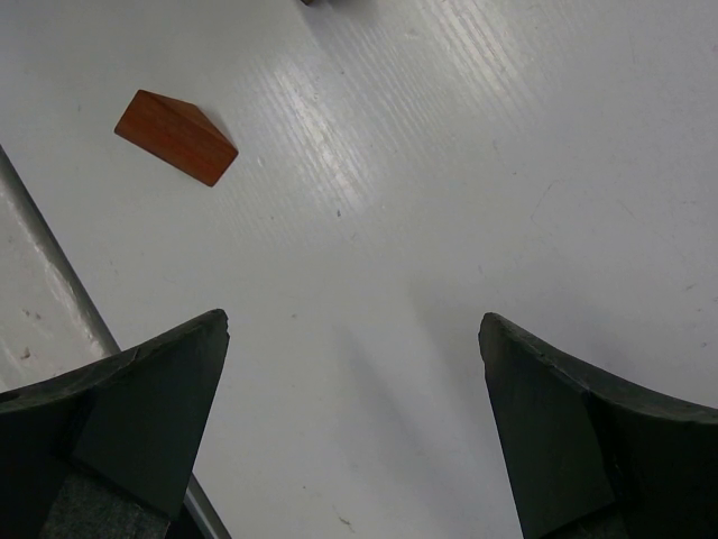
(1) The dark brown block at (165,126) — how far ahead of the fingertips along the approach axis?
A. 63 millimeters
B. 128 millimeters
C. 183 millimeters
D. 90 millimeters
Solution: B.
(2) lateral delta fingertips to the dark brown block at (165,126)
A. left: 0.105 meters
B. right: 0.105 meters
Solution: A.
